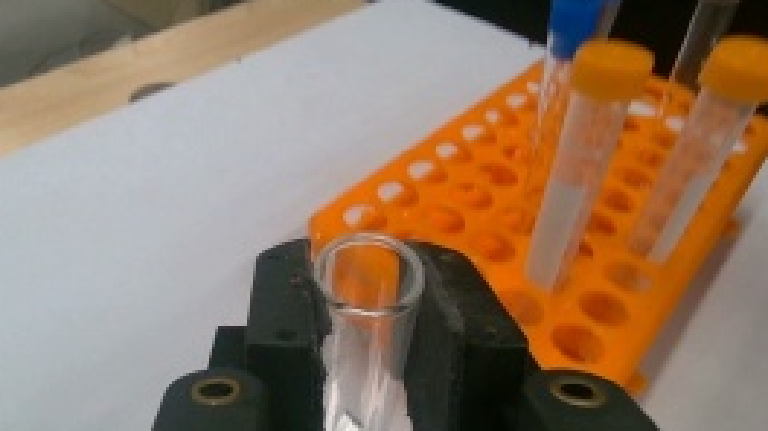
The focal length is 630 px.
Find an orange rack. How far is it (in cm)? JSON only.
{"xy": [446, 196], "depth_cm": 26.2}
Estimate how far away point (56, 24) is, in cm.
192.1
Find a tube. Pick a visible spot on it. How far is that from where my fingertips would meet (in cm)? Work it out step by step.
Where the fingertips would meet: at (347, 327), depth ≈ 11.4 cm
Tube: at (746, 71), depth ≈ 18.3 cm
Ahead = object depth - fingertip depth = 18.3 - 11.4 = 6.9 cm
Right of the fingertips ≈ 12.3 cm
Down from the fingertips ≈ -7.0 cm
Distance = sqrt(ahead^2 + right^2 + down^2) = sqrt(6.9^2 + 12.3^2 + (-7.0)^2) = 15.7 cm
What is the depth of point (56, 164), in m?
0.34
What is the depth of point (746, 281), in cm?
31.0
